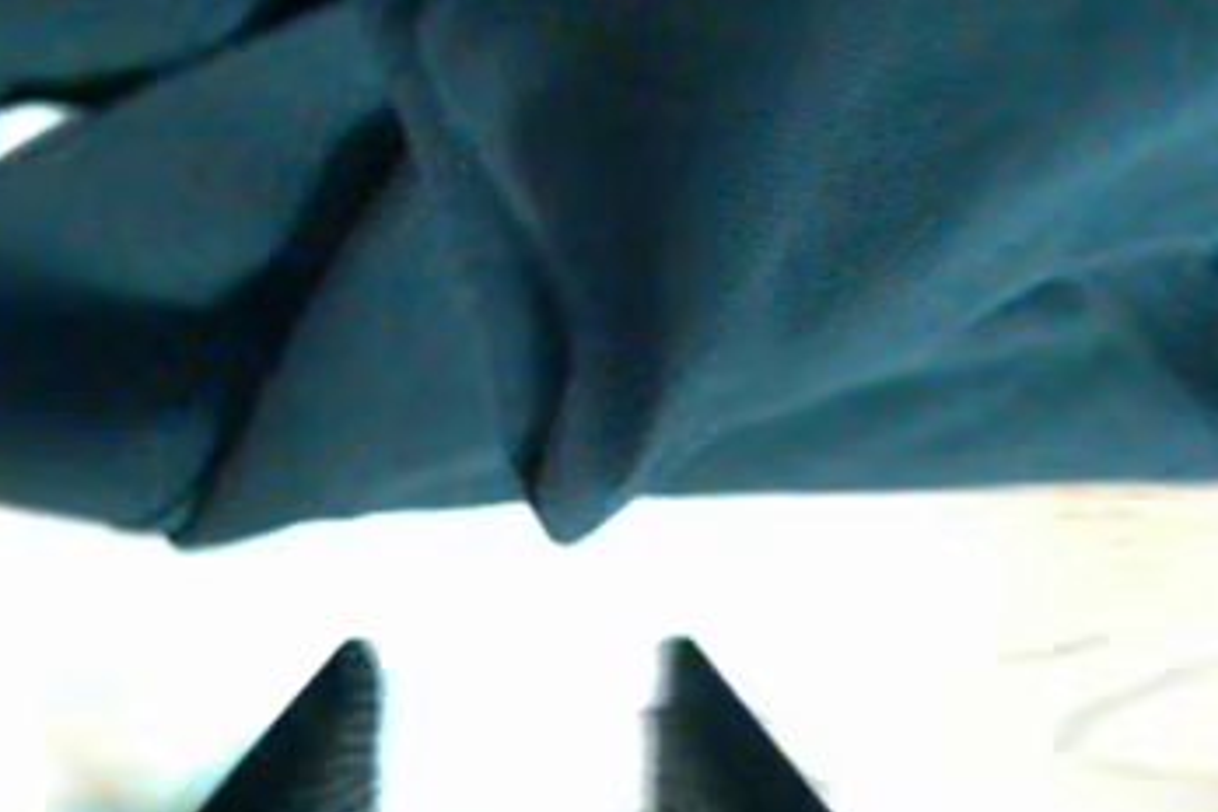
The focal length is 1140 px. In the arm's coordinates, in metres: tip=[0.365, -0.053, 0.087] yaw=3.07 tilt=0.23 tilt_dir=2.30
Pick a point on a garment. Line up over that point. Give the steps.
Garment: pixel (778, 47)
Going straight down, the gripper lands at: (403, 197)
Offset right in the picture ≈ 0.032 m
Offset up in the picture ≈ 0.041 m
Picture right, in the arm's axes = (cos(yaw), sin(yaw)) = (cos(3.07), sin(3.07)) = (-0.997, 0.072)
Picture up, in the arm's axes = (-sin(yaw), cos(yaw)) = (-0.072, -0.997)
Move = offset right × picture right + offset up × picture up = 0.032 × (-0.997, 0.072) + 0.041 × (-0.072, -0.997) = (-0.035, -0.039) m
New position = tip + move = (0.365, -0.053) + (-0.035, -0.039) = (0.330, -0.092) m
Distance to move = √((-0.035)² + (-0.039)²) = 0.052 m
Already lined up (within 0.02 m)? 0.052 ≥ 0.02, so no
